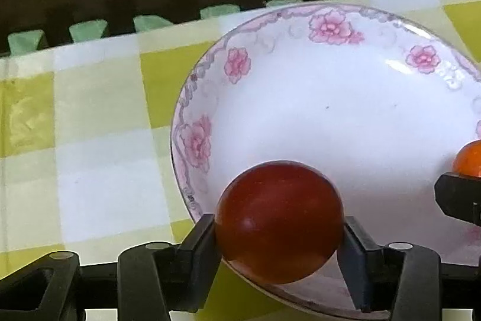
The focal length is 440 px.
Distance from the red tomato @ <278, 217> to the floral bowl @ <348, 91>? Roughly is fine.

15 centimetres

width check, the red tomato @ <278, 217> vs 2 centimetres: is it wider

yes

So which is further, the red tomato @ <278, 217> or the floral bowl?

the floral bowl

